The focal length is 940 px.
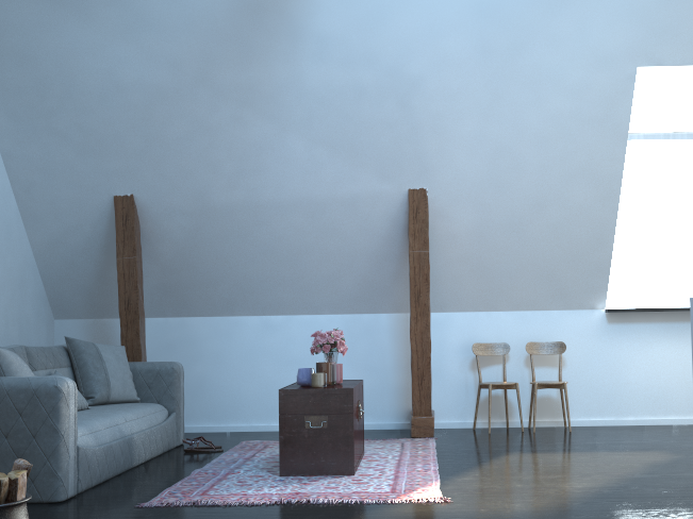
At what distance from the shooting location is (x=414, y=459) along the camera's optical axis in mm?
5853

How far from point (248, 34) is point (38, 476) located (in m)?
3.21

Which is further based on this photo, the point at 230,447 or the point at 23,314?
the point at 23,314

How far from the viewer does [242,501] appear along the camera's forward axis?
4.55 metres

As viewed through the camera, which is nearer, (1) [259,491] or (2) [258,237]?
(1) [259,491]

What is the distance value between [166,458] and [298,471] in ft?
4.19

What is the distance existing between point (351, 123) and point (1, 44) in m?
2.43

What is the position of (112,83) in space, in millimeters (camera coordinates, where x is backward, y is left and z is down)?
(-6685, 1624, -1225)

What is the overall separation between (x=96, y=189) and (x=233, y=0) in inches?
74.4

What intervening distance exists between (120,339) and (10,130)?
174 cm

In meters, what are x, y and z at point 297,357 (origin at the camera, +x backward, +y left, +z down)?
(-7.83, 0.40, 0.81)

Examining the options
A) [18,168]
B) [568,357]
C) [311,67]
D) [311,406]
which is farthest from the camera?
[568,357]

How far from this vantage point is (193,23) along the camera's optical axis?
6387 mm

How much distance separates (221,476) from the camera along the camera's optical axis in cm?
537

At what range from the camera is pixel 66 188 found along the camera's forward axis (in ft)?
23.7

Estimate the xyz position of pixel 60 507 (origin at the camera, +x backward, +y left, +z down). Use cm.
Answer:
(-456, 136, 118)

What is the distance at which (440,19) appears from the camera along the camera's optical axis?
20.6 ft

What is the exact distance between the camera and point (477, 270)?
24.6 feet

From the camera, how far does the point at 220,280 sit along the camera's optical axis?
25.2 ft

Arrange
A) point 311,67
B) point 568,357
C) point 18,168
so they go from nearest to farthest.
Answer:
point 311,67 → point 18,168 → point 568,357

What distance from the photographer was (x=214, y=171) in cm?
707

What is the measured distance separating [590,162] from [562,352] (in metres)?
1.61

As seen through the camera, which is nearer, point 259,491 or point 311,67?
point 259,491
